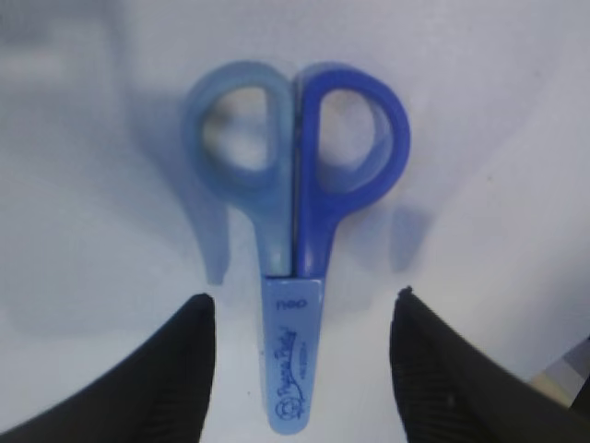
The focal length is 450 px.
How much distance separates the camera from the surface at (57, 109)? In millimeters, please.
Approximately 102 mm.

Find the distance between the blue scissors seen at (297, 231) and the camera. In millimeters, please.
Approximately 115 mm.

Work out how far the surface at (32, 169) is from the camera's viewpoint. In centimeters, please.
Approximately 10.9 cm.

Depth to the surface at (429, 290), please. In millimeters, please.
Approximately 134 mm.

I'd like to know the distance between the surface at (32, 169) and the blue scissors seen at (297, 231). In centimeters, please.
Approximately 6.5 cm.

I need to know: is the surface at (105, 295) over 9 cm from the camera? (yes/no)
Yes.

